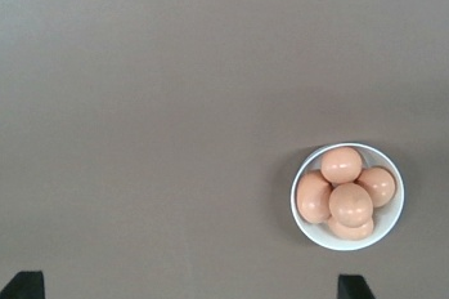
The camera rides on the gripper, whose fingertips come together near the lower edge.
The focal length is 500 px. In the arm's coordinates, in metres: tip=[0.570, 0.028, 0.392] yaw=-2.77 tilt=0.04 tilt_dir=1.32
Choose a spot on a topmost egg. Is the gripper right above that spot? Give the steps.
Topmost egg: at (341, 165)
Spot straight below the gripper: (223, 104)
Error right in the image ~ 0.123 m
Error up in the image ~ -0.057 m
Image right, in the arm's axes = (cos(yaw), sin(yaw)) = (cos(-2.77), sin(-2.77)) = (-0.932, -0.363)
Image up, in the arm's axes = (-sin(yaw), cos(yaw)) = (0.363, -0.932)
Move = error right * image right + error up * image up = 0.123 * (-0.932, -0.363) + (-0.057) * (0.363, -0.932) = (-0.135, 0.008) m
New position = tip + move = (0.570, 0.028) + (-0.135, 0.008) = (0.435, 0.036) m
Distance to move = sqrt((-0.135)**2 + 0.008**2) = 0.135 m
Lined up (within 0.02 m)? 0.135 >= 0.02, so no
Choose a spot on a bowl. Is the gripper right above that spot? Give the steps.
Bowl: at (386, 214)
Spot straight below the gripper: (223, 104)
Error right in the image ~ 0.174 m
Error up in the image ~ -0.116 m
Image right, in the arm's axes = (cos(yaw), sin(yaw)) = (cos(-2.77), sin(-2.77)) = (-0.932, -0.363)
Image up, in the arm's axes = (-sin(yaw), cos(yaw)) = (0.363, -0.932)
Move = error right * image right + error up * image up = 0.174 * (-0.932, -0.363) + (-0.116) * (0.363, -0.932) = (-0.204, 0.045) m
New position = tip + move = (0.570, 0.028) + (-0.204, 0.045) = (0.366, 0.073) m
Distance to move = sqrt((-0.204)**2 + 0.045**2) = 0.209 m
Lined up (within 0.02 m)? 0.209 >= 0.02, so no
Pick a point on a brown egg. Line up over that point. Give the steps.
Brown egg: at (311, 188)
Spot straight below the gripper: (223, 104)
Error right in the image ~ 0.094 m
Error up in the image ~ -0.085 m
Image right, in the arm's axes = (cos(yaw), sin(yaw)) = (cos(-2.77), sin(-2.77)) = (-0.932, -0.363)
Image up, in the arm's axes = (-sin(yaw), cos(yaw)) = (0.363, -0.932)
Move = error right * image right + error up * image up = 0.094 * (-0.932, -0.363) + (-0.085) * (0.363, -0.932) = (-0.118, 0.045) m
New position = tip + move = (0.570, 0.028) + (-0.118, 0.045) = (0.452, 0.073) m
Distance to move = sqrt((-0.118)**2 + 0.045**2) = 0.126 m
Already lined up (within 0.02 m)? 0.126 >= 0.02, so no
